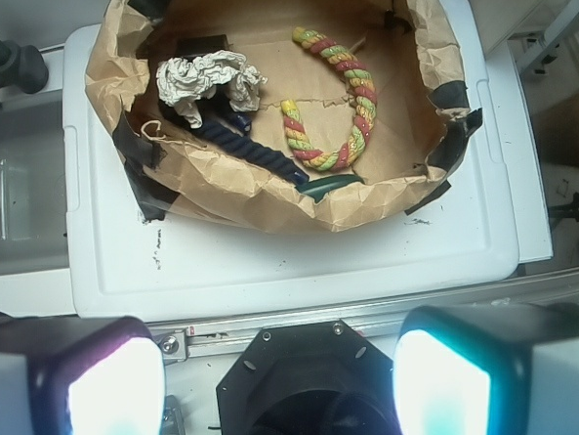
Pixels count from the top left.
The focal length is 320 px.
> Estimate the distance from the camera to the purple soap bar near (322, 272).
No purple soap bar in view.
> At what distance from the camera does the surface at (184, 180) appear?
7.5 inches.
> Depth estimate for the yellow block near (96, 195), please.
No yellow block visible.
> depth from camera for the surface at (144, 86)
8.1 inches.
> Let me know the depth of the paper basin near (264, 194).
7.3 inches.
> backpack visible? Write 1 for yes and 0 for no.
0
